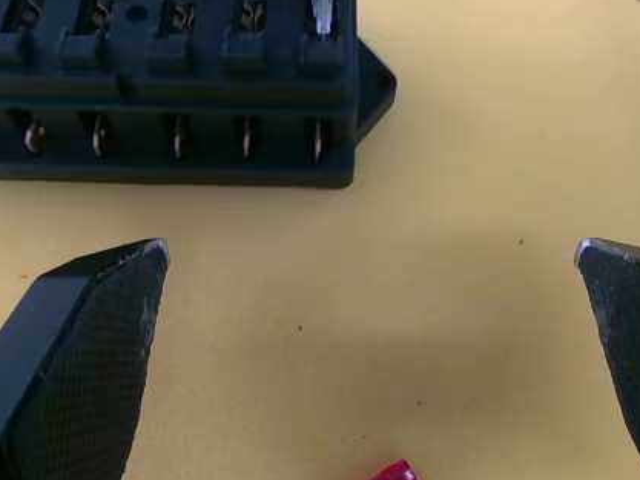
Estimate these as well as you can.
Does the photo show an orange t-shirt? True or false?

False

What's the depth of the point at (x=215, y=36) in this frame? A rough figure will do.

Roughly 0.12 m

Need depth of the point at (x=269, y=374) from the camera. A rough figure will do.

Roughly 0.12 m

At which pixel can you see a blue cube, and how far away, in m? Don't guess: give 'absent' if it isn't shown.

absent

